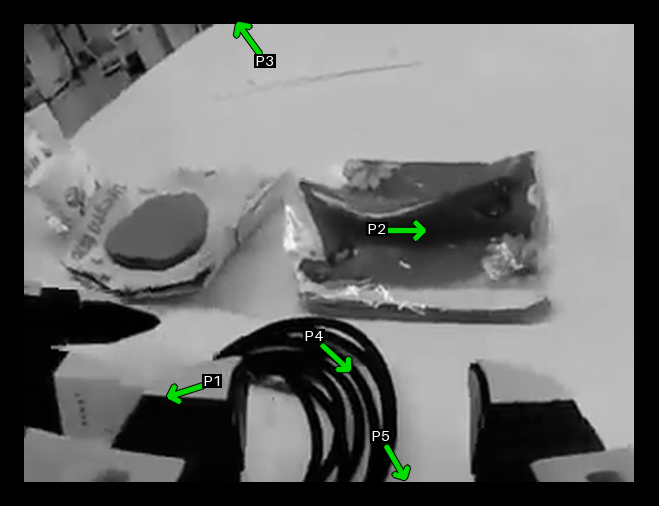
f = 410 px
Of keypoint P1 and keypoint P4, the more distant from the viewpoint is keypoint P4.
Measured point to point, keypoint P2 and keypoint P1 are 15 cm apart.
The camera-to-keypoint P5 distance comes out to 14 cm.
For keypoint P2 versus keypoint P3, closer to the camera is keypoint P2.
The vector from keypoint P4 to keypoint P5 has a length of 5 cm.
